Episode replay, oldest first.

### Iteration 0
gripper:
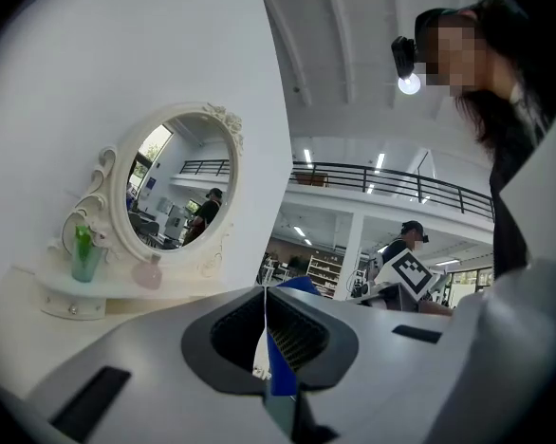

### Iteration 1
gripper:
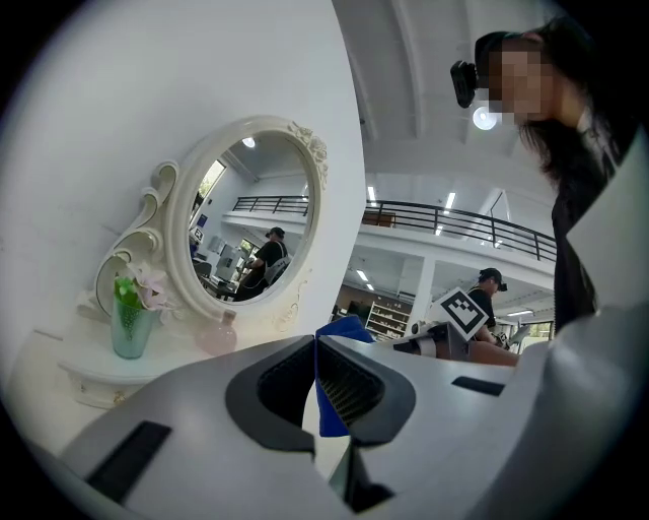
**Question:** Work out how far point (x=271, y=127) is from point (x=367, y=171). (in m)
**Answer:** 5.15 metres

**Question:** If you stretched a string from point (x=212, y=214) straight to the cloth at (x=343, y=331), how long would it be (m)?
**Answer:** 0.37 metres

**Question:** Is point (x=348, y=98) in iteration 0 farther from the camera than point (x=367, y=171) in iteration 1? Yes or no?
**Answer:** No

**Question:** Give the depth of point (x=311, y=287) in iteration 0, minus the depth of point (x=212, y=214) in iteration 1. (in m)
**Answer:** -0.13 metres

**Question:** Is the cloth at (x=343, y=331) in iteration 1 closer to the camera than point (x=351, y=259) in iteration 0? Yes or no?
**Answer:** Yes

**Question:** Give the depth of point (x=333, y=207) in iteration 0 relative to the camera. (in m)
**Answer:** 3.03 metres

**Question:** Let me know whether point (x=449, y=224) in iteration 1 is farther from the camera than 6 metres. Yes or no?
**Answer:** No

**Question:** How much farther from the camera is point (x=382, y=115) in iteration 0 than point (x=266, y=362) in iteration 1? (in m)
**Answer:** 3.09 metres

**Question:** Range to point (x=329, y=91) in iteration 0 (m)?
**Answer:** 3.16 metres

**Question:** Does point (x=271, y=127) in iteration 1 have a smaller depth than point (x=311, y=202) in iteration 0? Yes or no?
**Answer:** Yes

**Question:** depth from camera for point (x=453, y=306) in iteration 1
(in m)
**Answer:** 0.16 metres

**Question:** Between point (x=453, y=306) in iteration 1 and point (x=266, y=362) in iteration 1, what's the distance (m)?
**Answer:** 0.22 metres

